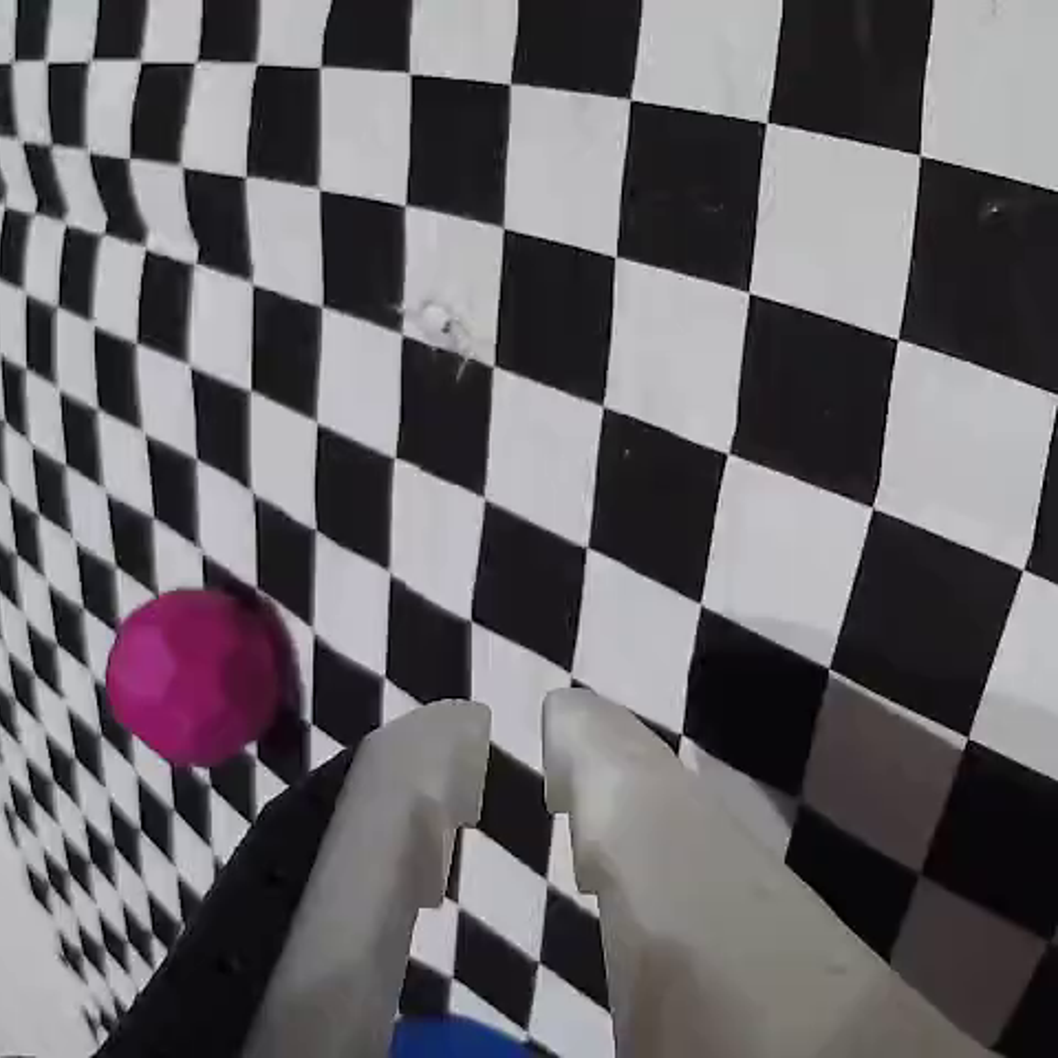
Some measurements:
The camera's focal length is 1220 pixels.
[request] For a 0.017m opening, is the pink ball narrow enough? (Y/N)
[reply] N
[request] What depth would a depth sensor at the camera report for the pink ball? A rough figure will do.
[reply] 0.21m
